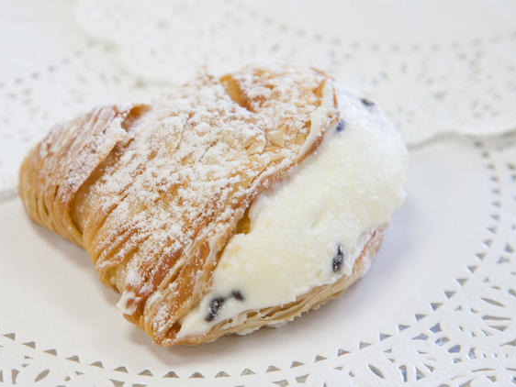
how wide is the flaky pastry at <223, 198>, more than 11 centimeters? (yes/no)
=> no
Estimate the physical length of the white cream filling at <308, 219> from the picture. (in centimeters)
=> roughly 8.3 centimeters
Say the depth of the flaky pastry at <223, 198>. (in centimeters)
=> roughly 27.6 centimeters
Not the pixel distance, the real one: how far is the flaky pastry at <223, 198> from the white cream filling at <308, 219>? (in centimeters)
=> roughly 2.5 centimeters
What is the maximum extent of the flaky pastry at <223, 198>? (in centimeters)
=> roughly 10.8 centimeters
